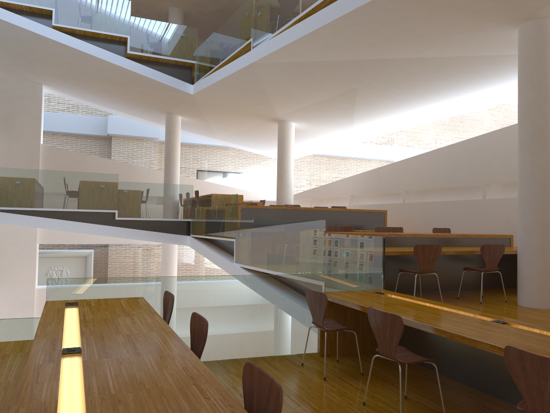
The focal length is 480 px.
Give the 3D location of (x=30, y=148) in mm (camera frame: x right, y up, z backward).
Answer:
(-6841, 1618, -13348)

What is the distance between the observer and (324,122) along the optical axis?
11.6m

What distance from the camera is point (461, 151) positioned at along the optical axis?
8.90 m

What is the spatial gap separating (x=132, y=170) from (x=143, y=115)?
5.54ft

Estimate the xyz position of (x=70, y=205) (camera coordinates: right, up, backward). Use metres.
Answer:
(-4.18, 0.03, -9.72)

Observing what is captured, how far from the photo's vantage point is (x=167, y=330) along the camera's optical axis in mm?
2865

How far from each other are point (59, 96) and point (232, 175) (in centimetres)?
575

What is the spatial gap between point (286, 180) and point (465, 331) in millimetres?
9052

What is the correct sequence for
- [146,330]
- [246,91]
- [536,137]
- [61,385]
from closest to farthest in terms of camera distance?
[61,385], [146,330], [536,137], [246,91]

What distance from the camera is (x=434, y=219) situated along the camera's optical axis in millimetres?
9503

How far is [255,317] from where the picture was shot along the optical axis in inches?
176

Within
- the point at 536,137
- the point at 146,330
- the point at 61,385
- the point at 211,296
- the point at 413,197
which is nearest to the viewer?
the point at 61,385

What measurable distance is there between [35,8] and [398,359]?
996 centimetres

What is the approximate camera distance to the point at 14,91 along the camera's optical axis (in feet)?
43.4

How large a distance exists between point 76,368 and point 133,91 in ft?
34.7

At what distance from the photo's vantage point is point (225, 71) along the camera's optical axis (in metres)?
8.96

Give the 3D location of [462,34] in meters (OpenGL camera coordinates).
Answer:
(2.36, 2.17, -5.99)

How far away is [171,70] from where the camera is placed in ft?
35.7

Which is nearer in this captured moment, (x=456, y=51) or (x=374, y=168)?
(x=456, y=51)

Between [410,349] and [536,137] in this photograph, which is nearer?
[410,349]

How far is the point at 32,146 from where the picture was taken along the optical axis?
43.9 ft

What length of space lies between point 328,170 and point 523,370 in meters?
11.7

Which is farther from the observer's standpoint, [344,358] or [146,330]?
[344,358]
